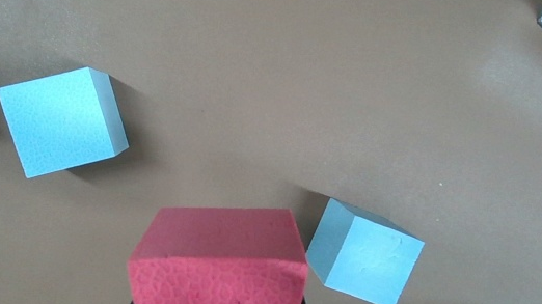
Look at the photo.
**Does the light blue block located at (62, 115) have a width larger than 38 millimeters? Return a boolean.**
true

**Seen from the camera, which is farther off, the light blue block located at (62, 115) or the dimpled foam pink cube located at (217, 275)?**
the light blue block

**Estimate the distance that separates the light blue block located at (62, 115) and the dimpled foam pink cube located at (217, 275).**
about 0.184 meters

